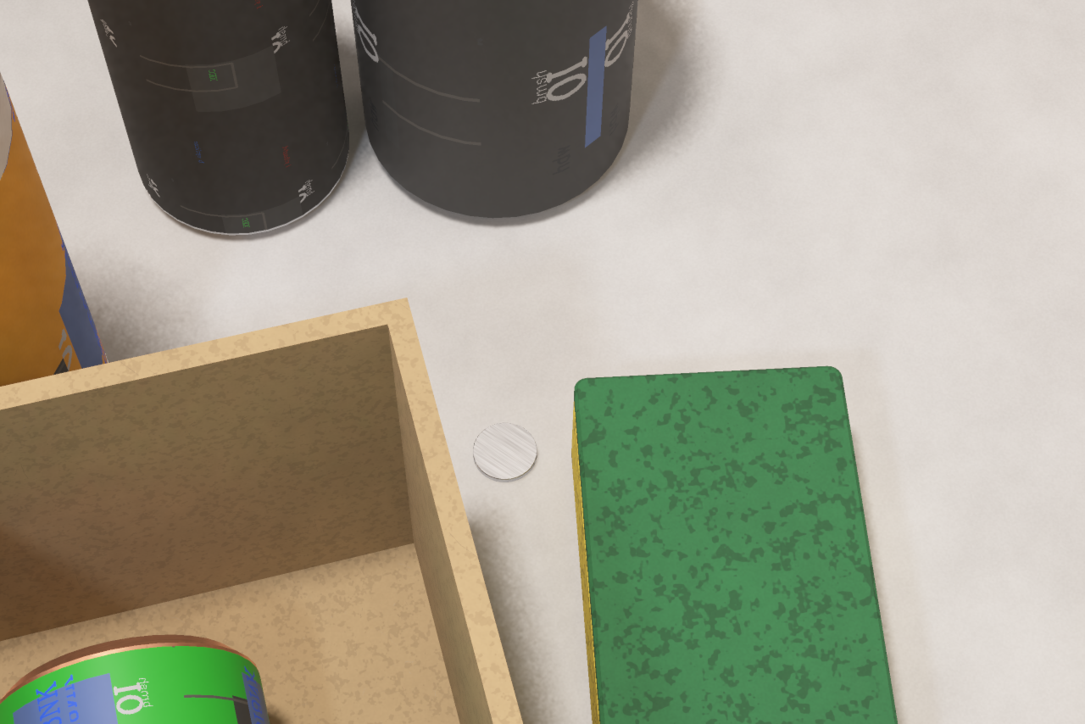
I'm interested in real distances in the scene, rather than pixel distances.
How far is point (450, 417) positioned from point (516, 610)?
2.49 inches

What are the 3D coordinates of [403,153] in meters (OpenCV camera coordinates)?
(-0.042, -0.062, 0.575)

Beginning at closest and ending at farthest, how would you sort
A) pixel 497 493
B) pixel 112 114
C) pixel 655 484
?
pixel 655 484 < pixel 497 493 < pixel 112 114

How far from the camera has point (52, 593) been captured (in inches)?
19.82

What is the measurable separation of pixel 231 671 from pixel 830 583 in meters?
0.15

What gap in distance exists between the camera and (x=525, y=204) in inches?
22.91

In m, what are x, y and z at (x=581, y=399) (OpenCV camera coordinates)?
(0.010, 0.010, 0.515)

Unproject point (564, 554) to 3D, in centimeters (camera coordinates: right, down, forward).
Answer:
(0.6, 5.3, 53.7)

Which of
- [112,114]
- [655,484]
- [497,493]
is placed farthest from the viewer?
[112,114]

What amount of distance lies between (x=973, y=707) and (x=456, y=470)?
15.6cm

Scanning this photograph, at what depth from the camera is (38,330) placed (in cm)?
45.0

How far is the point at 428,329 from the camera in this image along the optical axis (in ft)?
1.88

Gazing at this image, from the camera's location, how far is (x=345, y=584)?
1.734 feet

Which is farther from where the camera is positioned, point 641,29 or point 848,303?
point 641,29

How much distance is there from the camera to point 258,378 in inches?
17.29

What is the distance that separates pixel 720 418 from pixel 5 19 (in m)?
0.28

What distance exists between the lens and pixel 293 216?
585 millimetres

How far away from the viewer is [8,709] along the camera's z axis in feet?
1.48

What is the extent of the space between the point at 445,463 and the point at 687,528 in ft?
0.33

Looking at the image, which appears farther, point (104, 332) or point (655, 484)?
point (104, 332)

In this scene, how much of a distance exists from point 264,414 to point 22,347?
0.189 feet

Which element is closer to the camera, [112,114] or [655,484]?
[655,484]

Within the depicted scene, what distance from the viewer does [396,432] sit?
1.569 feet
